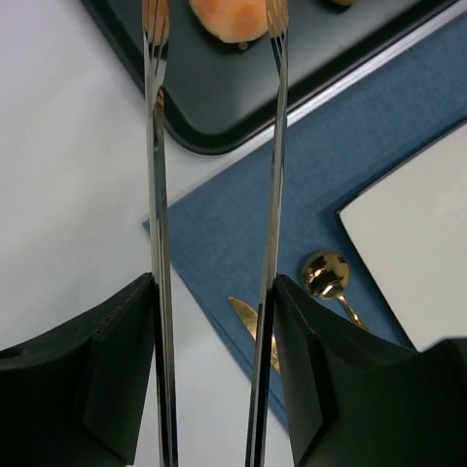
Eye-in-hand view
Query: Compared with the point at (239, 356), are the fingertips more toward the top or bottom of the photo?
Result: top
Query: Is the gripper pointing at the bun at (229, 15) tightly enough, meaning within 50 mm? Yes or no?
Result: yes
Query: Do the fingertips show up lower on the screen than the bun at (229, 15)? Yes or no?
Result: yes
